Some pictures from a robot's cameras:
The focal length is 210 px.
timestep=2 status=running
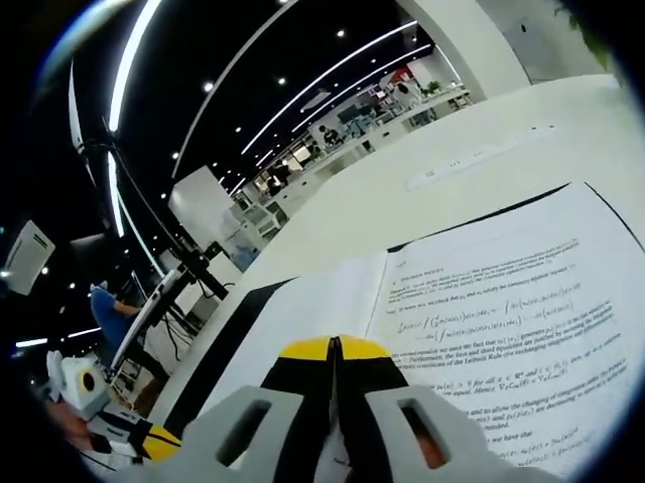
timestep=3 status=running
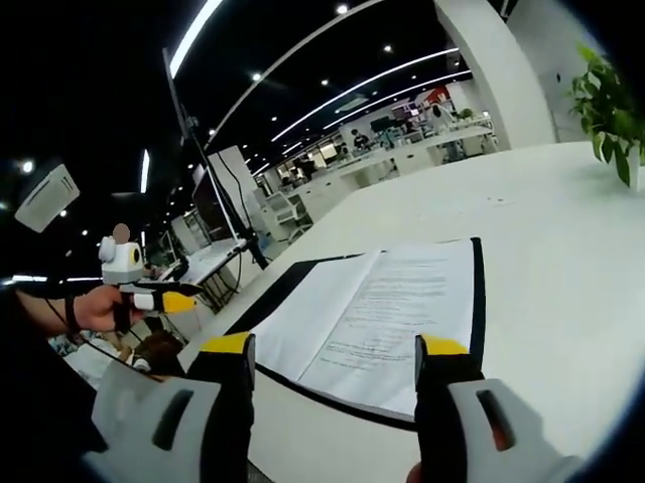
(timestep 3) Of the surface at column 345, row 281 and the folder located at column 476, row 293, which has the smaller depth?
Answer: the folder located at column 476, row 293
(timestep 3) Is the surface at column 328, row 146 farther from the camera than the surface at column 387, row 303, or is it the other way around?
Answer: the surface at column 328, row 146
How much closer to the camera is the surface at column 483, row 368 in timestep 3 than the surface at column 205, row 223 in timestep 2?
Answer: 356 cm
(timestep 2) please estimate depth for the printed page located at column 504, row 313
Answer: 7 cm
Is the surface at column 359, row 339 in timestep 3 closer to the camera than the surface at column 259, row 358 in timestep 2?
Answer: no
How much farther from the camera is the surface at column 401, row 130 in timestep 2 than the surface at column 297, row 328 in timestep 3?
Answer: 145 cm
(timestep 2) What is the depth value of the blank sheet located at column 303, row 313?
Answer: 20 cm
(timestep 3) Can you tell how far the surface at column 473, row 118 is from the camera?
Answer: 363 cm
